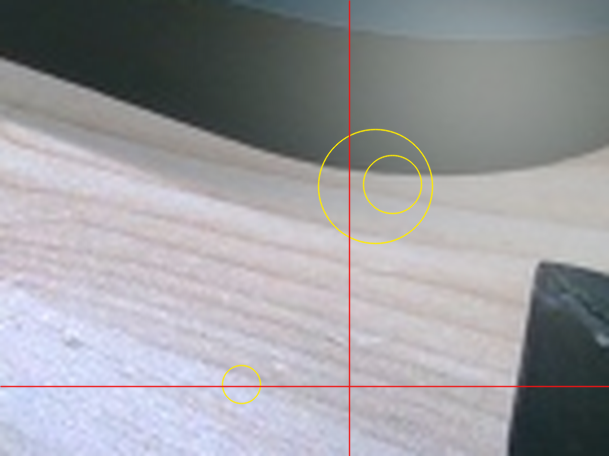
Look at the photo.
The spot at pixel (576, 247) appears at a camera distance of 16.9 cm.
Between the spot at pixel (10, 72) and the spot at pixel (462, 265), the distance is 9.3 cm.
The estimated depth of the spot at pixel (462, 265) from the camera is 16.4 cm.
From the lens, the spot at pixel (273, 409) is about 14.1 cm away.
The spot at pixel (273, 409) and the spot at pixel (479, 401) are 3.1 cm apart.
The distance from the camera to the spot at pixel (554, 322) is 9.4 cm.
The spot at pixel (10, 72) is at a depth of 18.4 cm.
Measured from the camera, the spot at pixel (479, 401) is 14.7 cm away.
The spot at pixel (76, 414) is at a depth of 13.6 cm.
